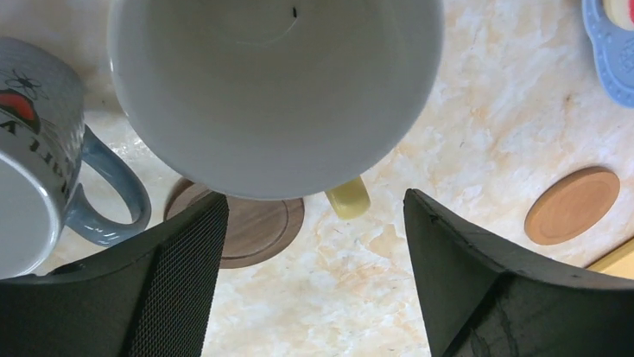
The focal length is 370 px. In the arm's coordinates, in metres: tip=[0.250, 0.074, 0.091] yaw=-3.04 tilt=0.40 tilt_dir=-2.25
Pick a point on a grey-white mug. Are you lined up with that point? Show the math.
Grey-white mug: pixel (20, 140)
Spot straight below the gripper: (275, 110)
Gap right in the image ~ -0.088 m
Gap up in the image ~ 0.043 m, after correcting for the viewing angle (in raw pixels, the point is below the landing spot)
Image right, in the arm's axes = (cos(yaw), sin(yaw)) = (cos(-3.04), sin(-3.04)) = (-0.995, -0.101)
Image up, in the arm's axes = (-sin(yaw), cos(yaw)) = (0.101, -0.995)
Move = gap right * image right + gap up * image up = -0.088 * (-0.995, -0.101) + 0.043 * (0.101, -0.995) = (0.092, -0.034) m
Goal = tip + move = (0.250, 0.074) + (0.092, -0.034) = (0.342, 0.040) m
Length of the move = sqrt(0.092**2 + (-0.034)**2) = 0.098 m
Lined up (within 0.02 m)? 0.098 >= 0.02, so no
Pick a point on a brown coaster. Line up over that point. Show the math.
Brown coaster: pixel (574, 203)
Spot straight below the gripper: (275, 110)
Gap right in the image ~ 0.261 m
Gap up in the image ~ -0.123 m
Image right, in the arm's axes = (cos(yaw), sin(yaw)) = (cos(-3.04), sin(-3.04)) = (-0.995, -0.101)
Image up, in the arm's axes = (-sin(yaw), cos(yaw)) = (0.101, -0.995)
Move = gap right * image right + gap up * image up = 0.261 * (-0.995, -0.101) + (-0.123) * (0.101, -0.995) = (-0.272, 0.096) m
Goal = tip + move = (0.250, 0.074) + (-0.272, 0.096) = (-0.022, 0.170) m
Length of the move = sqrt((-0.272)**2 + 0.096**2) = 0.288 m
Lined up before moving (within 0.02 m)? 0.288 >= 0.02, so no
